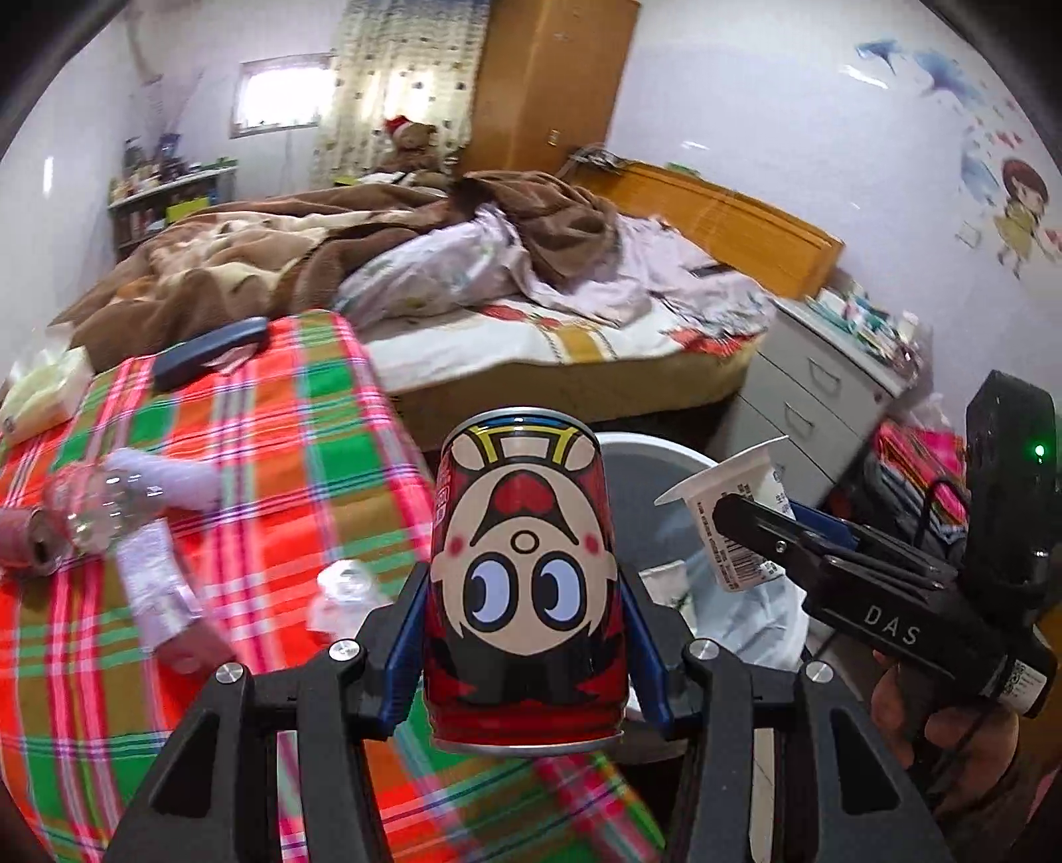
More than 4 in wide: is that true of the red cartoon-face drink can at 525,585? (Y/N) N
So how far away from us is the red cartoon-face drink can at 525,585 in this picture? about 0.089 m
